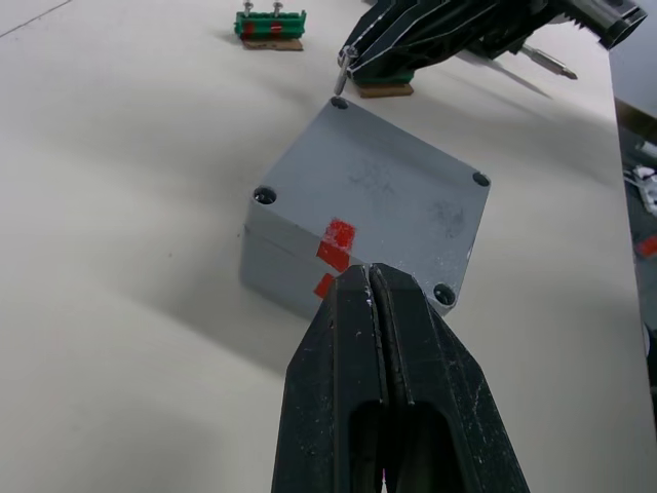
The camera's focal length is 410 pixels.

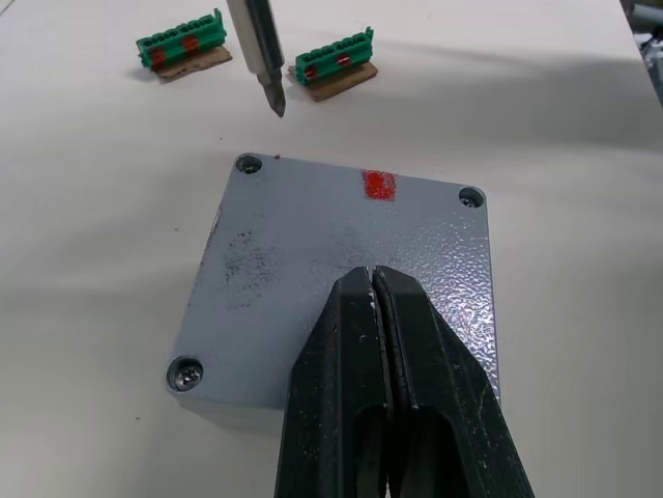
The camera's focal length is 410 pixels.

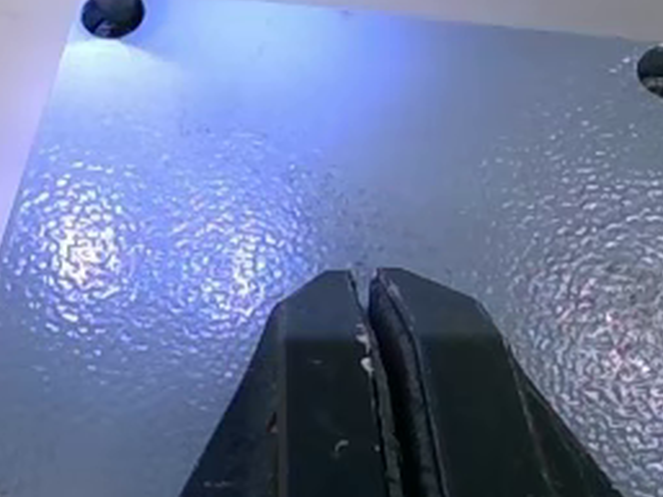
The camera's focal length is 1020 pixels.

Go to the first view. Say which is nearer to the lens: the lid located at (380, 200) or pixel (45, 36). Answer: It's the lid located at (380, 200).
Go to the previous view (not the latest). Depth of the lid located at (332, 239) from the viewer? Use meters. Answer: The camera is 0.103 m from the lid located at (332, 239).
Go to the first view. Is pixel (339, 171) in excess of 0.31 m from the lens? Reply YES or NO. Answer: NO.
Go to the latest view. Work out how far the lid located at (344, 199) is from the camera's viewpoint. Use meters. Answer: That's 0.109 m.
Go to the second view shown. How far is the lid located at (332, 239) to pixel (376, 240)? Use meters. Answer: 0.011 m or so.
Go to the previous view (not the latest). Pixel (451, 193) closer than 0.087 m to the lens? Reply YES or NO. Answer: NO.
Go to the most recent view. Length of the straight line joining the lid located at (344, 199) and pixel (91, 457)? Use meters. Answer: The distance is about 0.037 m.
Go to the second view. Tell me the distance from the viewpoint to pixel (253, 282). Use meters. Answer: Roughly 0.095 m.
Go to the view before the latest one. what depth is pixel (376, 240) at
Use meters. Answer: Roughly 0.104 m.
